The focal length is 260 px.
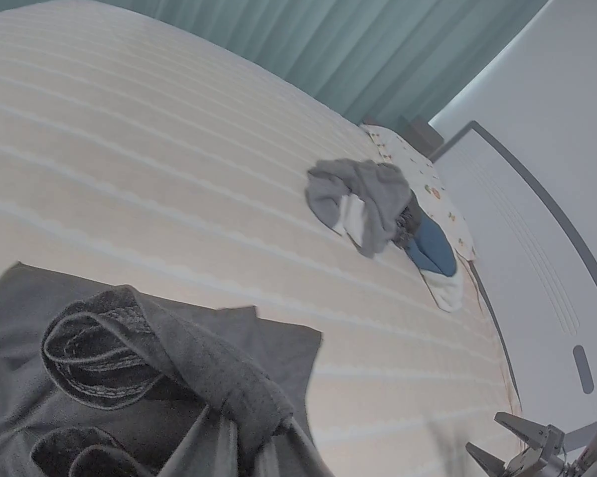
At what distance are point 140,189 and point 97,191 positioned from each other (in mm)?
51

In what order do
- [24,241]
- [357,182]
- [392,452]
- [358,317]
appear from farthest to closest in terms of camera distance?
1. [357,182]
2. [358,317]
3. [392,452]
4. [24,241]

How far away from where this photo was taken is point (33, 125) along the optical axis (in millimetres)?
216

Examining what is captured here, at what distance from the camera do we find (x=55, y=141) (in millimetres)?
227

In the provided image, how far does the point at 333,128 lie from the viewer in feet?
3.171

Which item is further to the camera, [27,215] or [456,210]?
[456,210]

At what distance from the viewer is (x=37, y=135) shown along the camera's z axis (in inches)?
8.43

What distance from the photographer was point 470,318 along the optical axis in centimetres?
72.0

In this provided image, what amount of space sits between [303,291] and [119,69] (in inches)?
22.51

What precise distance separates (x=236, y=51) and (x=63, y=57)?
3.566ft

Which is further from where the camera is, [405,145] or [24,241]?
[405,145]

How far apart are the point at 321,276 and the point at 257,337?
0.536 ft

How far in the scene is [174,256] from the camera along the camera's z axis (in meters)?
0.248

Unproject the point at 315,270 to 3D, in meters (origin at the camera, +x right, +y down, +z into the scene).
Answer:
(0.026, 0.046, 0.380)

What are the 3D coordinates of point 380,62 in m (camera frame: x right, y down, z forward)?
(0.498, -0.995, 1.333)

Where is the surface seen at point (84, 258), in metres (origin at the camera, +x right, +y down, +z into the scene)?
(-0.195, 0.014, 0.185)

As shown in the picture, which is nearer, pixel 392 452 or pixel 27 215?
pixel 27 215

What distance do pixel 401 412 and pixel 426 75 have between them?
1.742m

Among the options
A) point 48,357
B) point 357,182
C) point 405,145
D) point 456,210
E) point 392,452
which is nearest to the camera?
point 48,357

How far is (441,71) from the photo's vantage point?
1358 mm

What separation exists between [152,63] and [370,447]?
85.1 cm

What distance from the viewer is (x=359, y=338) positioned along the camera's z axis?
35.3cm

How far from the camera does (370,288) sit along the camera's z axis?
446mm
